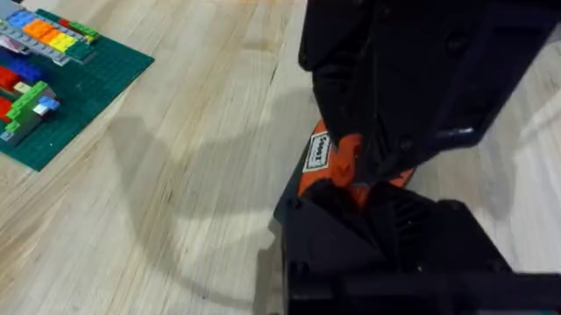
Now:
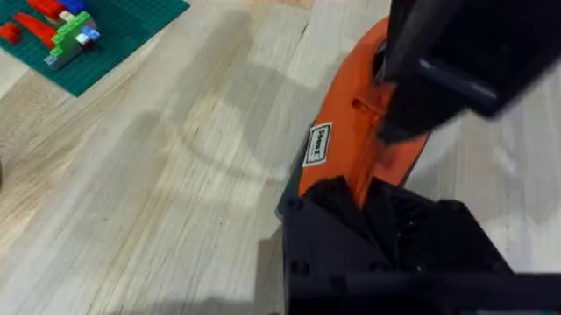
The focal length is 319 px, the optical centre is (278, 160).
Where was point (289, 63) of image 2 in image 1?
[261, 111]
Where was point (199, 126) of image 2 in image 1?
[172, 190]
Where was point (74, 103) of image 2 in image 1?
[36, 179]
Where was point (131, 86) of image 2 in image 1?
[97, 153]
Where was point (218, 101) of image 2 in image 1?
[191, 160]
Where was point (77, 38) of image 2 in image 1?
[35, 109]
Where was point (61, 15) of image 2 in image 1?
[16, 87]
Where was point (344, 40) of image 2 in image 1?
hidden
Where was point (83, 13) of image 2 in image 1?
[40, 83]
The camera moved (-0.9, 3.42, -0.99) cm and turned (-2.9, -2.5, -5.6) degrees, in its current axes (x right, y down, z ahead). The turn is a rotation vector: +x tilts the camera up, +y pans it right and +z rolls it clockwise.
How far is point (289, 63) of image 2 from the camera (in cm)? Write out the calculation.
Match in image 1: (261, 111)
Lens distortion: small
Without the rotation = (261, 111) rotated by (2.9, 2.5, 5.6) degrees = (281, 94)
Shift in y = 94 - 63 = 31 px
Pixels from centre = 94 - 160 = -66 px
Depth = (focal length × move down - pixels from centre × move ahead) / shift = (319 × 3.42 - (-66) × (-0.99)) / 31 = (1090.98 - 65.34) / 31 = 1025.64 / 31 = 33.1 cm
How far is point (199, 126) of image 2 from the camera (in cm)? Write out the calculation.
Match in image 1: (172, 190)
Lens distortion: small
Without the rotation = (172, 190) rotated by (2.9, 2.5, 5.6) degrees = (186, 164)
Shift in y = 164 - 126 = 38 px
Pixels from centre = 164 - 160 = 4 px
Depth = (focal length × move down - pixels from centre × move ahead) / shift = (319 × 3.42 - 4 × (-0.99)) / 38 = (1090.98 - (-3.96)) / 38 = 1094.94 / 38 = 28.8 cm
